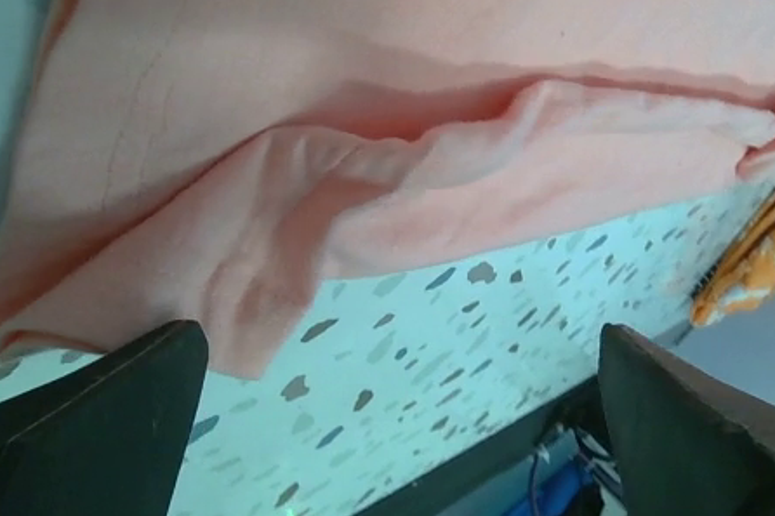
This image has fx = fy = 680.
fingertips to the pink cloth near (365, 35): 6.8 cm
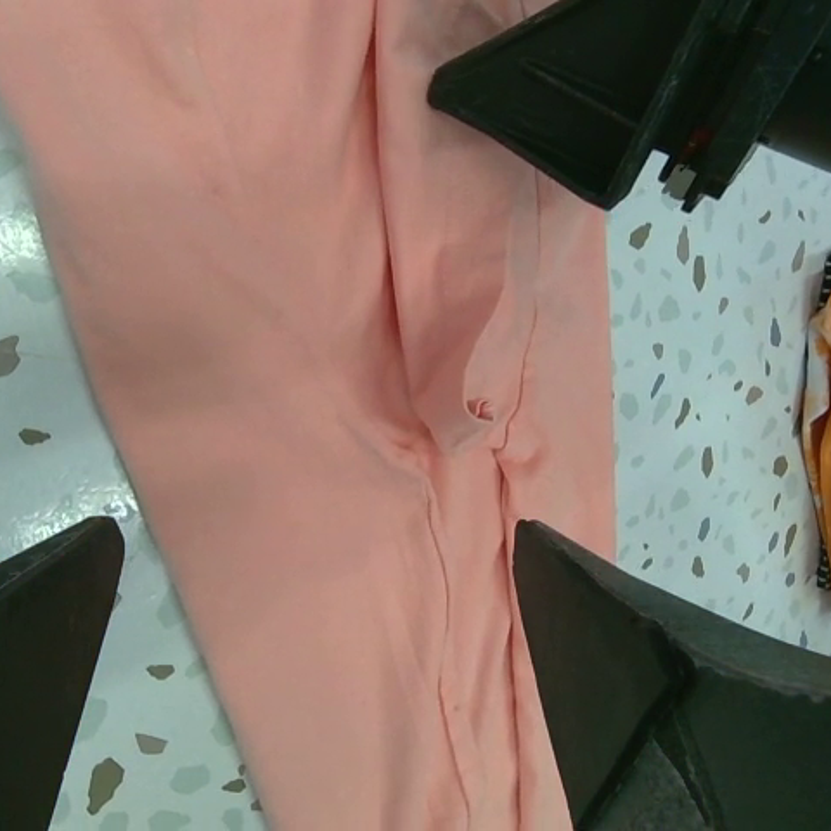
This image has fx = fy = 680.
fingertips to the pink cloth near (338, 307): 12.9 cm
